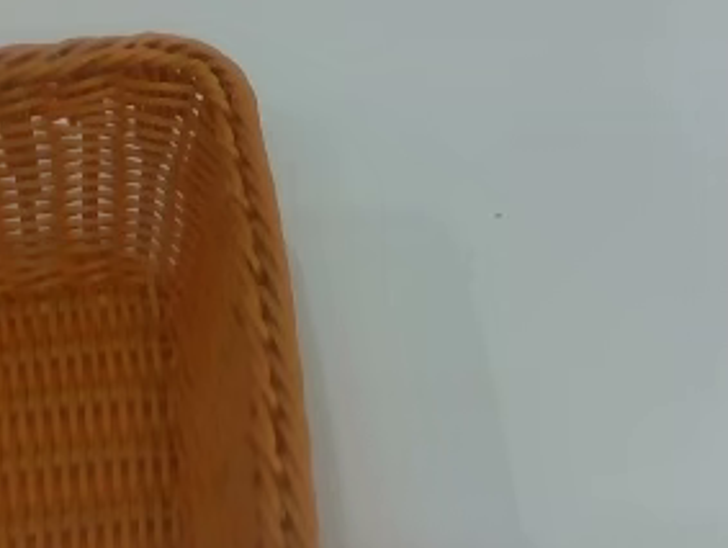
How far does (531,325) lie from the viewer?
55.7 cm

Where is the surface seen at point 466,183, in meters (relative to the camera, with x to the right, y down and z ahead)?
(0.040, -0.035, 0.604)

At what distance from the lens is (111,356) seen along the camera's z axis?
1.779 ft

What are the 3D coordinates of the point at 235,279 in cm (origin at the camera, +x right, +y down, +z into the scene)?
(-4.0, 0.2, 49.0)

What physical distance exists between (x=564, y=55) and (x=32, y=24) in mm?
226

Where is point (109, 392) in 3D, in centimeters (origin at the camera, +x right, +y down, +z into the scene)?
(-8.7, 4.1, 53.2)

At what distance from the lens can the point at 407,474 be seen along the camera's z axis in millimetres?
514

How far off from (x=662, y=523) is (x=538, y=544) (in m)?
0.041

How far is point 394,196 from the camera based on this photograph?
599 millimetres

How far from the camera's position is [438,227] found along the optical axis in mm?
589

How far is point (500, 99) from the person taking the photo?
63.7 centimetres

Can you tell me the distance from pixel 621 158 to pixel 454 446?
0.154 meters

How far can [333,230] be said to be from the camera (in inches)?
23.16

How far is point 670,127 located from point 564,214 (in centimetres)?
6.5

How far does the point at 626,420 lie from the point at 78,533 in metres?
0.186

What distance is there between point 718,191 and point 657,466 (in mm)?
132

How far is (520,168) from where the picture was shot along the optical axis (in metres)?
0.610

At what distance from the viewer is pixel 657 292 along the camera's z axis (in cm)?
56.6
